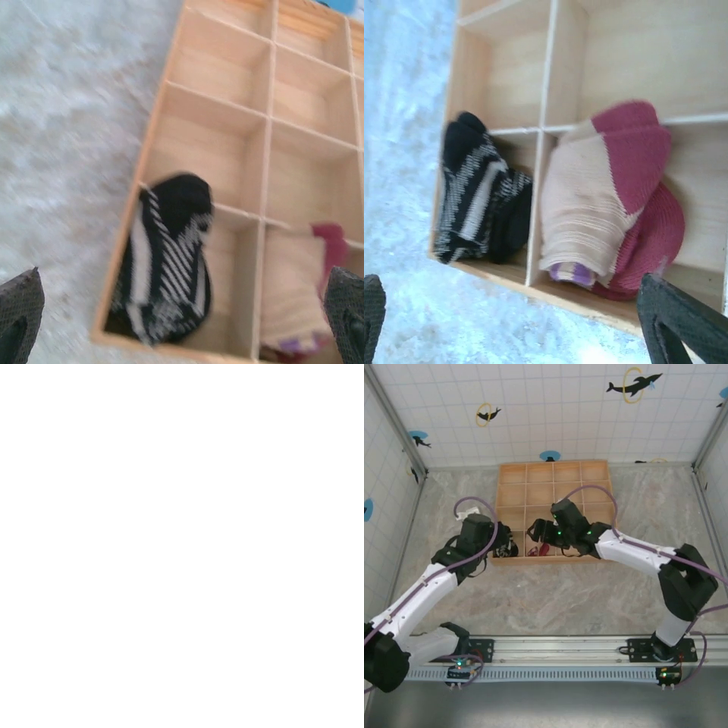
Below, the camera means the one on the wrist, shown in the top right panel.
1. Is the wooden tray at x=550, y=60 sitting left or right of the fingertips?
Right, no doubt.
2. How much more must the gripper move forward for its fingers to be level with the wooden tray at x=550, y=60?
About 154mm along the axis.
